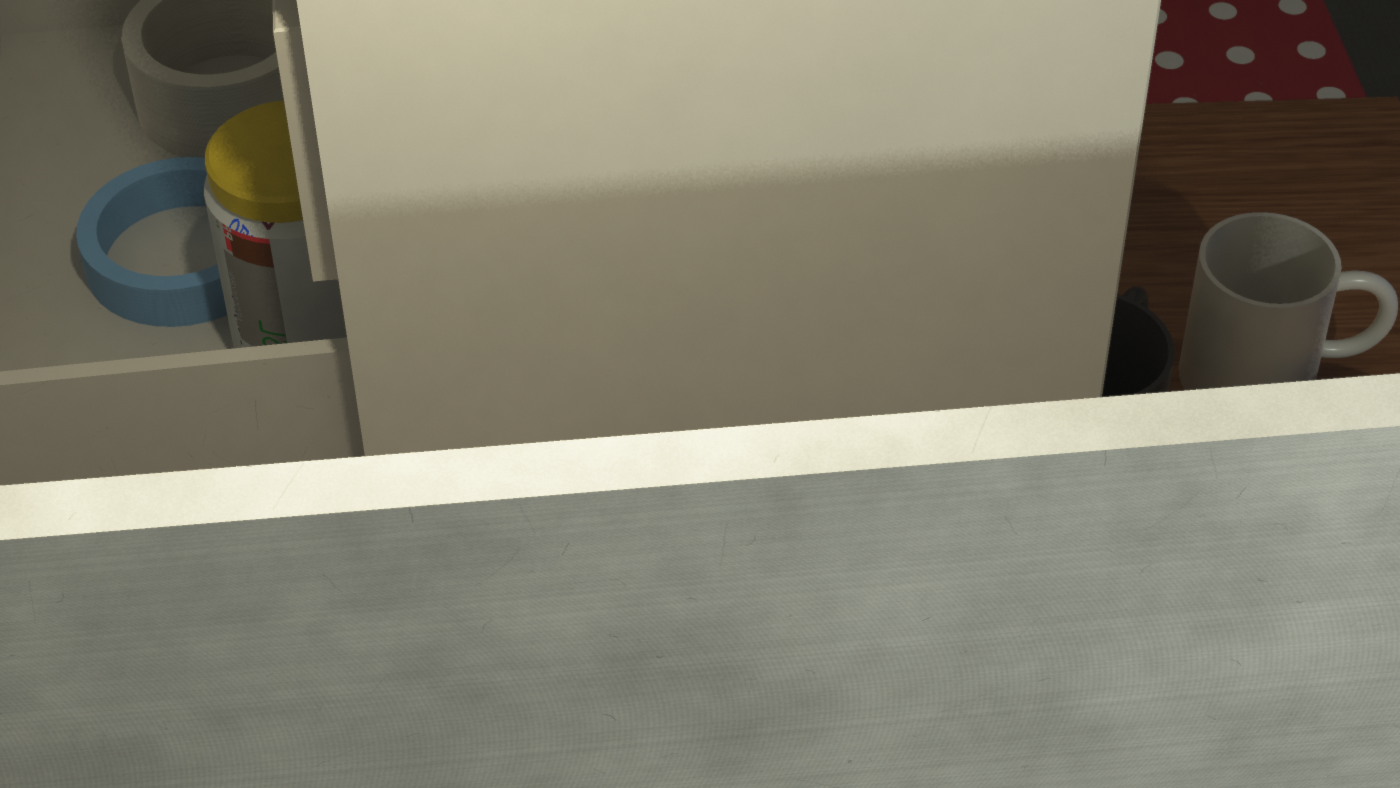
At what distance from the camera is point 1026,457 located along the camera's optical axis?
0.709 metres

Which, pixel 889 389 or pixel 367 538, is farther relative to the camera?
pixel 889 389

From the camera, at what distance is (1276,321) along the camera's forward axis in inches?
52.35

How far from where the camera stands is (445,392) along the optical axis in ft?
3.442

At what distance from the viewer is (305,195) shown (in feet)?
3.258

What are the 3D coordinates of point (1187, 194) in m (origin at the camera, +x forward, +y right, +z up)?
(1.515, 0.287, 0.118)

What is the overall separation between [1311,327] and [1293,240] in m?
0.059

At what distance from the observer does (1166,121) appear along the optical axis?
61.48 inches

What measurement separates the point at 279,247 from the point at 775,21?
0.280m

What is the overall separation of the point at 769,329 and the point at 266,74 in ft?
1.159

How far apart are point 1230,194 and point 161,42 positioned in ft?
2.045

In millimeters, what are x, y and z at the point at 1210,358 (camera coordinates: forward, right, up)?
(1367, 272, 19)

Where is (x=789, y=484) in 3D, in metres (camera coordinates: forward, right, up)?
(0.707, 0.025, -0.025)

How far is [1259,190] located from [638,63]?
676 mm

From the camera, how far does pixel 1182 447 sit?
0.713 meters

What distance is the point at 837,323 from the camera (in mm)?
1051

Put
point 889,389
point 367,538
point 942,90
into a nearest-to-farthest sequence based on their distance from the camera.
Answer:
point 367,538
point 942,90
point 889,389

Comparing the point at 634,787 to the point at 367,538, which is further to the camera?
the point at 634,787

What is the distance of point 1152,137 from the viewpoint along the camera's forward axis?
1.551 meters

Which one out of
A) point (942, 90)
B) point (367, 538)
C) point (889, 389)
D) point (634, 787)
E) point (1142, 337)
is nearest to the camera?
point (367, 538)

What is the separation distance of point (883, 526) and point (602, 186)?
0.296 m

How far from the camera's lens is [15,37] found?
4.486 ft

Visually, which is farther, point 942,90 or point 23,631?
point 942,90
